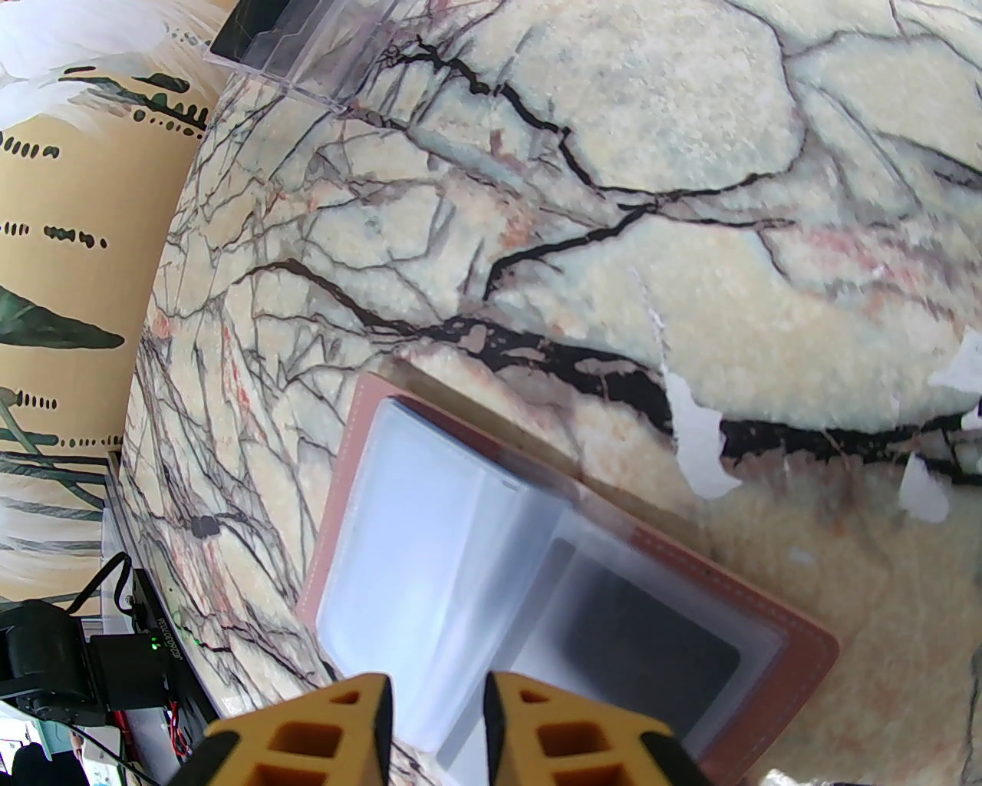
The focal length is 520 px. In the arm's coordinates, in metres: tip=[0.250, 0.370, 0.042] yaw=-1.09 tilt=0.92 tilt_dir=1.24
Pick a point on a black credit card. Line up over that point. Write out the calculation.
Black credit card: at (636, 643)
Where the gripper would land: (542, 615)
Gap right in the image ≈ 0.025 m
Gap up in the image ≈ -0.004 m
Image right, in the arm's axes = (cos(yaw), sin(yaw)) = (cos(-1.09), sin(-1.09)) = (0.462, -0.887)
Image up, in the arm's axes = (-sin(yaw), cos(yaw)) = (0.887, 0.462)
Move = gap right × image right + gap up × image up = 0.025 × (0.462, -0.887) + (-0.004) × (0.887, 0.462) = (0.008, -0.024) m
Target = tip + move = (0.250, 0.370) + (0.008, -0.024) = (0.258, 0.346) m
Distance to move = √(0.008² + (-0.024)²) = 0.025 m
Already lined up (within 0.02 m)? 0.025 ≥ 0.02, so no
